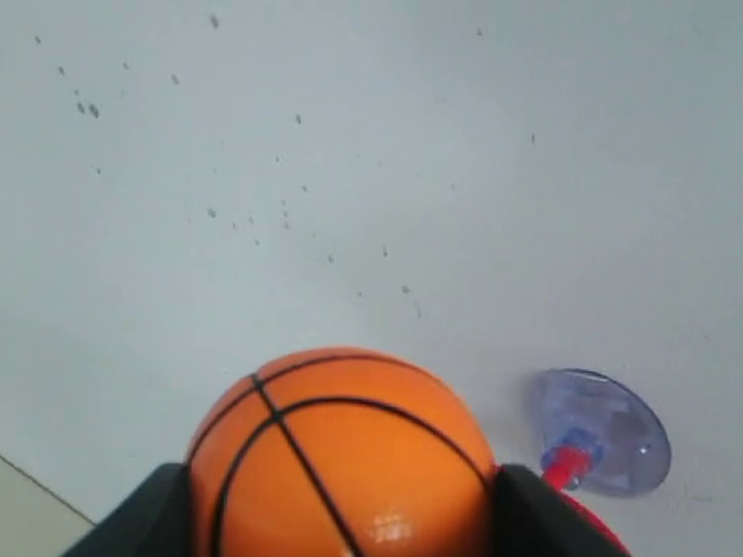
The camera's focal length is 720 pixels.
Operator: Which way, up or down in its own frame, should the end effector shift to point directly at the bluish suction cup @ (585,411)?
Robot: down
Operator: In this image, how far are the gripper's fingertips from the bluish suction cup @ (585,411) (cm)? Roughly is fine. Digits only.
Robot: 10
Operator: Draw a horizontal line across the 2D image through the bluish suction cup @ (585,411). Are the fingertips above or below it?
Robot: below
